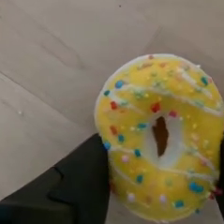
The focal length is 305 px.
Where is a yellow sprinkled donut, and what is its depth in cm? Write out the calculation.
Pixel: (159, 139)
Edges: (145, 57), (185, 216)
Apparent size = √((185 − 145)² + (216 − 57)²) = 164 px
Physical size ≈ 4.8 cm
Depth = focal length × physical size / apparent size = 305 × 4.8 / 164 = 8.9 cm
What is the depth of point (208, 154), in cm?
8.8
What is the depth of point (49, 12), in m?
0.095
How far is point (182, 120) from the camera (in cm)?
8.8
